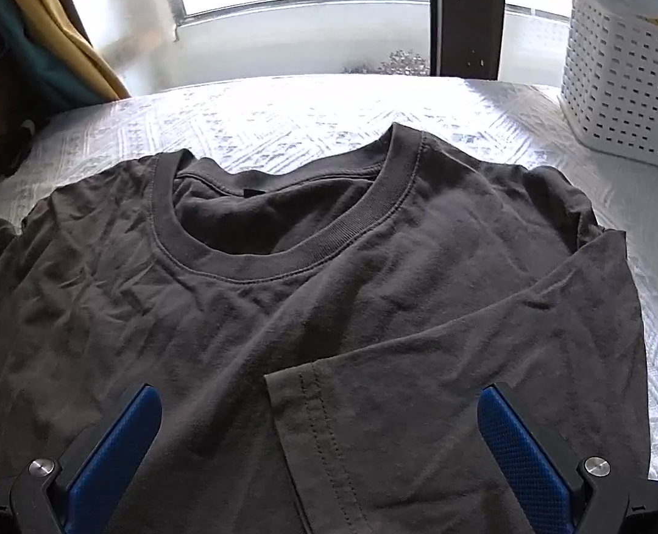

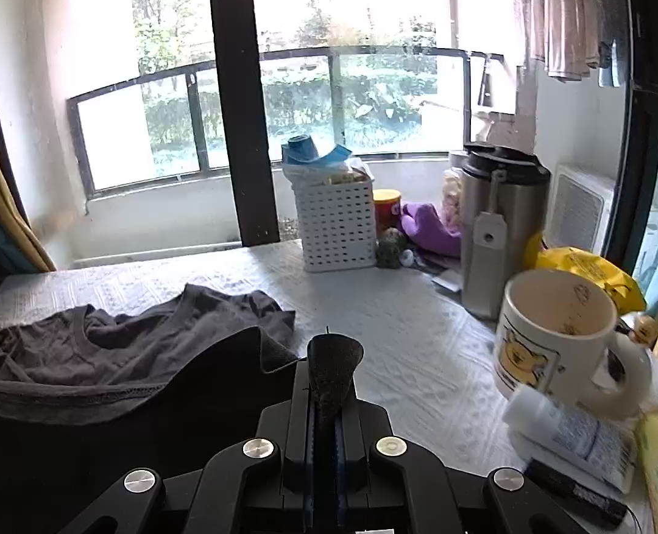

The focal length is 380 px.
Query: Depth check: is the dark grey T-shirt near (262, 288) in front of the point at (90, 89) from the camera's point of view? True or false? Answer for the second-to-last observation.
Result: true
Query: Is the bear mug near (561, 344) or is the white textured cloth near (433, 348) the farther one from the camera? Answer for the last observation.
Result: white textured cloth
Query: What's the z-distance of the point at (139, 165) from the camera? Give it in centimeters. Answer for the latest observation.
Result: 187.8
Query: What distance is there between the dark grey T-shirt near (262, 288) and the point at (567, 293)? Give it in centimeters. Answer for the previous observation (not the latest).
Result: 14.2
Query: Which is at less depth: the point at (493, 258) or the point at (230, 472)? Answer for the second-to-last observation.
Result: point at (230, 472)
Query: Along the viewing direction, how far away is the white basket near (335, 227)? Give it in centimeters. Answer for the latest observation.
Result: 45.5
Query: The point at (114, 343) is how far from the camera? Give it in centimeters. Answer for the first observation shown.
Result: 16.5
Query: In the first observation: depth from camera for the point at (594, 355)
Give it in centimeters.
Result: 12.4
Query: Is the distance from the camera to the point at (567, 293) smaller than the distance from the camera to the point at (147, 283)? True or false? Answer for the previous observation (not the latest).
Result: true
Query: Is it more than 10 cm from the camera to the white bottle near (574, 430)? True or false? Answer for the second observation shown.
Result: true
